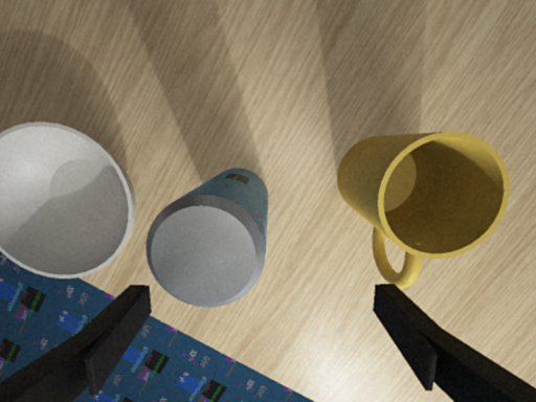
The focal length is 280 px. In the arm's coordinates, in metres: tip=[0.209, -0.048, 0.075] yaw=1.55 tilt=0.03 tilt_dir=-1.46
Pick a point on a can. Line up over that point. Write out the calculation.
Can: at (211, 240)
Spot straight below the gripper: (267, 214)
Error right in the picture ≈ -0.022 m
Error up in the picture ≈ 0.024 m (measured parallel to the ground, though from here the point appears below the landing spot)
Picture right, in the arm's axes = (cos(yaw), sin(yaw)) = (cos(1.55), sin(1.55)) = (0.021, 1.000)
Picture up, in the arm's axes = (-sin(yaw), cos(yaw)) = (-1.000, 0.021)
Move = error right × picture right + error up × picture up = -0.022 × (0.021, 1.000) + 0.024 × (-1.000, 0.021) = (-0.024, -0.021) m
New position = tip + move = (0.209, -0.048) + (-0.024, -0.021) = (0.185, -0.069) m
Length of the move = √((-0.024)² + (-0.021)²) = 0.032 m
Lined up to begin with (within 0.02 m)? 0.032 ≥ 0.02, so no
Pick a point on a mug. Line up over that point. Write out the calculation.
Mug: at (424, 195)
Spot straight below the gripper: (267, 214)
Error right in the picture ≈ 0.126 m
Error up in the picture ≈ 0.024 m
Picture right, in the arm's axes = (cos(yaw), sin(yaw)) = (cos(1.55), sin(1.55)) = (0.021, 1.000)
Picture up, in the arm's axes = (-sin(yaw), cos(yaw)) = (-1.000, 0.021)
Move = error right × picture right + error up × picture up = 0.126 × (0.021, 1.000) + 0.024 × (-1.000, 0.021) = (-0.021, 0.127) m
New position = tip + move = (0.209, -0.048) + (-0.021, 0.127) = (0.188, 0.079) m
Length of the move = √((-0.021)² + 0.127²) = 0.129 m
Lined up to begin with (within 0.02 m)? 0.129 ≥ 0.02, so no
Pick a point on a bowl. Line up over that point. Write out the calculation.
Bowl: at (62, 201)
Spot straight below the gripper: (267, 214)
Error right in the picture ≈ -0.183 m
Error up in the picture ≈ 0.012 m
Picture right, in the arm's axes = (cos(yaw), sin(yaw)) = (cos(1.55), sin(1.55)) = (0.021, 1.000)
Picture up, in the arm's axes = (-sin(yaw), cos(yaw)) = (-1.000, 0.021)
Move = error right × picture right + error up × picture up = -0.183 × (0.021, 1.000) + 0.012 × (-1.000, 0.021) = (-0.016, -0.183) m
New position = tip + move = (0.209, -0.048) + (-0.016, -0.183) = (0.193, -0.231) m
Length of the move = √((-0.016)² + (-0.183)²) = 0.184 m
Lined up to begin with (within 0.02 m)? 0.184 ≥ 0.02, so no
